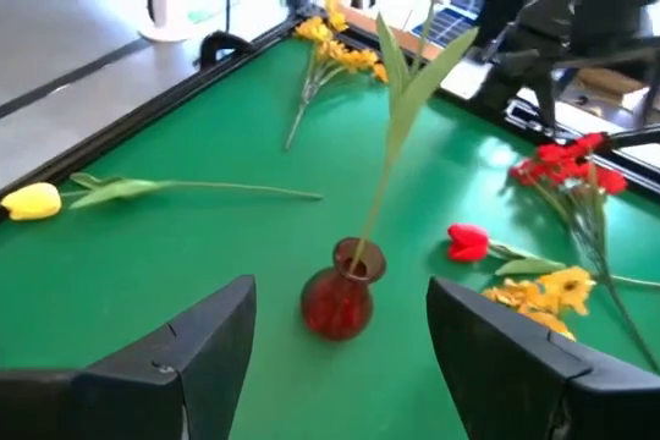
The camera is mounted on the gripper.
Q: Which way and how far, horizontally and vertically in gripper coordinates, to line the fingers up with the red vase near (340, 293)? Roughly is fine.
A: Right by 3 cm, down by 12 cm
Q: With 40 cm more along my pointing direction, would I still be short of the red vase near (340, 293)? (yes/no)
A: No
